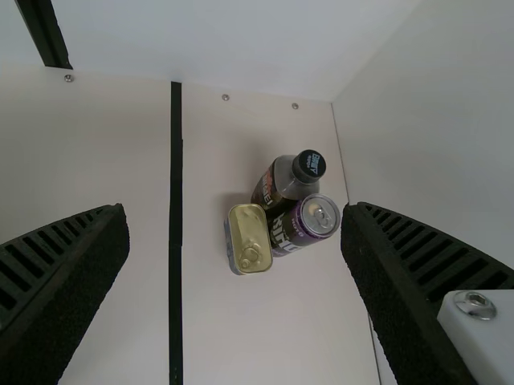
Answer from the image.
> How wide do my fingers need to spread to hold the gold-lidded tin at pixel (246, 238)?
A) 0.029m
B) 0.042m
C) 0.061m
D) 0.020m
C) 0.061m
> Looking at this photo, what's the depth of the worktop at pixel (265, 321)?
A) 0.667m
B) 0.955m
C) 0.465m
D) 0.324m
C) 0.465m
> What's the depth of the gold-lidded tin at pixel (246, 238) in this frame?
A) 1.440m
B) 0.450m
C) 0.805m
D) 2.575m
B) 0.450m
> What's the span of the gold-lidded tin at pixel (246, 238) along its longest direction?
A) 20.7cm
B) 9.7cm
B) 9.7cm
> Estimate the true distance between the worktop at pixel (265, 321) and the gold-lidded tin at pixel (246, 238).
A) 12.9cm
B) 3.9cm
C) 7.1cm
A) 12.9cm
